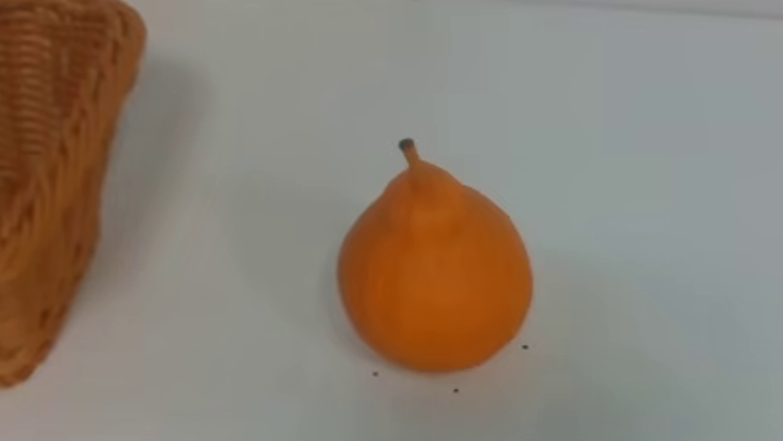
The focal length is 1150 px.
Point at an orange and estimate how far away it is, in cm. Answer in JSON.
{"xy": [436, 275], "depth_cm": 44.7}
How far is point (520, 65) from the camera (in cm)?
64.1
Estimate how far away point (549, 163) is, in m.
0.584
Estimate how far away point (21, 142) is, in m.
0.545
